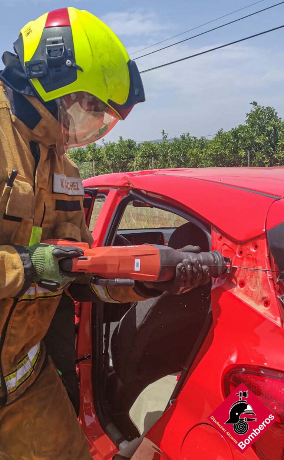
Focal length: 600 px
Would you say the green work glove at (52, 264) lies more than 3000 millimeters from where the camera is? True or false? False
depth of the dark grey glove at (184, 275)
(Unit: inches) 55.9 inches
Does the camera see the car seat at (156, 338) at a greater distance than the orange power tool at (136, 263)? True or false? True
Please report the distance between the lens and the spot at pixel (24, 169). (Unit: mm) 1539 millimeters
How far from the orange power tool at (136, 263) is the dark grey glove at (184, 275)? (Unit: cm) 11.8 centimeters
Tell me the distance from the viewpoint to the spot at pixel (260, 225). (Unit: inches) 52.1 inches
